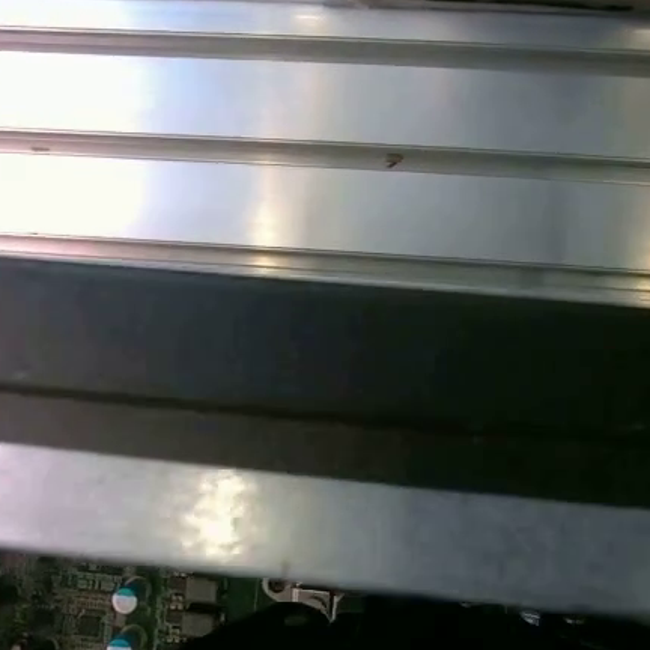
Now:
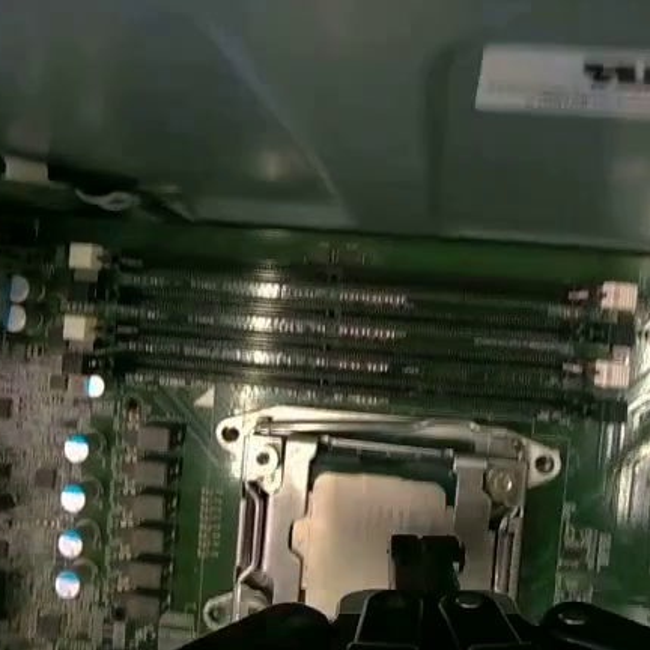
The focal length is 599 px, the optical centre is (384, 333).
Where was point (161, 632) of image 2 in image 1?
out of view
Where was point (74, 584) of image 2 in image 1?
out of view
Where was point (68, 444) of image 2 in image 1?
[116, 596]
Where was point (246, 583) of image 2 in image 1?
out of view
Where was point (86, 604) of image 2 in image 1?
out of view
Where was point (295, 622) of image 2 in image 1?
on the gripper
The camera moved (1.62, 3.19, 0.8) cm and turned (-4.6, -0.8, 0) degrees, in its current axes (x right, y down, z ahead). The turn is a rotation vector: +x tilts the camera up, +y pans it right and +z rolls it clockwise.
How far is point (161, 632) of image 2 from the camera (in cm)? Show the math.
Same point in image 1: out of view, so can't triangulate
Estimated depth: about 18.7 cm
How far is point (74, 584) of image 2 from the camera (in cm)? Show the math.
Same point in image 1: out of view, so can't triangulate
Estimated depth: about 18.1 cm
